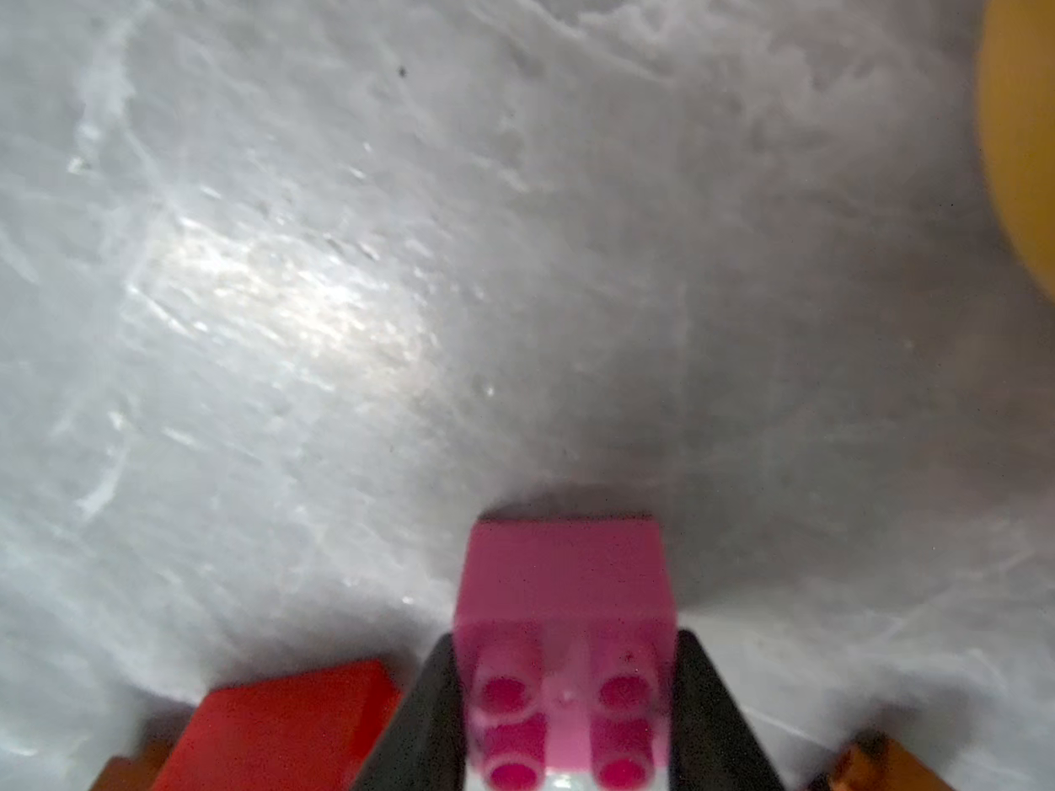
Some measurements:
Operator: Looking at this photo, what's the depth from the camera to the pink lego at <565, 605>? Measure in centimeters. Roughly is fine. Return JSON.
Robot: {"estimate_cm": 8}
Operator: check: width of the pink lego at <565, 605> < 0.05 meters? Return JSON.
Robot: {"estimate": true}
